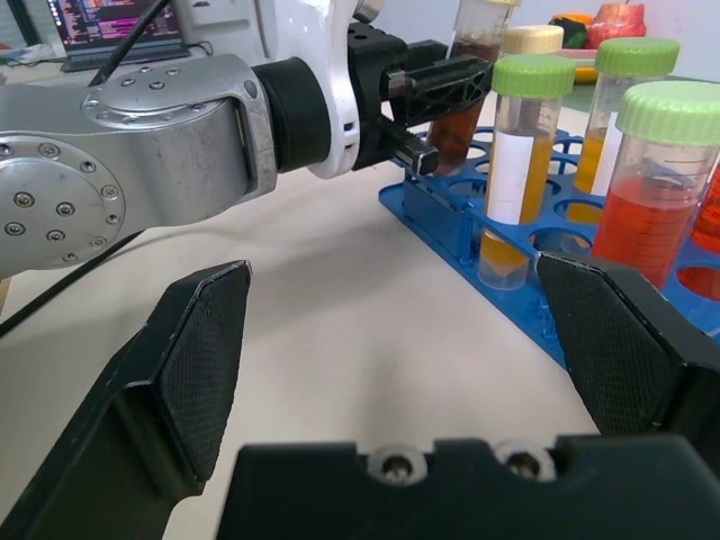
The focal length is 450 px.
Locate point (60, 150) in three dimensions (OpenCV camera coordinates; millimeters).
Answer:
(-96, -39, 143)

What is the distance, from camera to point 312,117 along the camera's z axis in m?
0.185

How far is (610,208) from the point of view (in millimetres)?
164

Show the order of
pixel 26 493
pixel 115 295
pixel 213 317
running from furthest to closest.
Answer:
pixel 115 295 > pixel 213 317 > pixel 26 493

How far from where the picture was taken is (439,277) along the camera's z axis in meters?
0.261

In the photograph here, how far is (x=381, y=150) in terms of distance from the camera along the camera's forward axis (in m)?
0.216

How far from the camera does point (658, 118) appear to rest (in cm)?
13.6

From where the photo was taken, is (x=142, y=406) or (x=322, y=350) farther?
(x=322, y=350)

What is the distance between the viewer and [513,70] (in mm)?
185

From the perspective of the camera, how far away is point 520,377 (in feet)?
0.643

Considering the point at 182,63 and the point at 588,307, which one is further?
the point at 182,63

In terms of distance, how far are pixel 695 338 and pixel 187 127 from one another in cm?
15.4

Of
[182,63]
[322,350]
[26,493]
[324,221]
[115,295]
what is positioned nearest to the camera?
[26,493]

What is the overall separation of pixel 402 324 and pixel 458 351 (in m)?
0.032

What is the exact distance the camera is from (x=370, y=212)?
33.1 cm

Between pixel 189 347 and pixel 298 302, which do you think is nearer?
pixel 189 347

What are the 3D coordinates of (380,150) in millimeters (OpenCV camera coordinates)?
(12, -57, 216)

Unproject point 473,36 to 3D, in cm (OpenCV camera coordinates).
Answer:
(6.3, -12.5, 23.8)

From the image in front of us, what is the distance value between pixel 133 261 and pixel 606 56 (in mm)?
298

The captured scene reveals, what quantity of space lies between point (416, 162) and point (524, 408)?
115 millimetres

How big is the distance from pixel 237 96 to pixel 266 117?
1.4 cm

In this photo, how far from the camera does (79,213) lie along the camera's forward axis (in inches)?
6.07
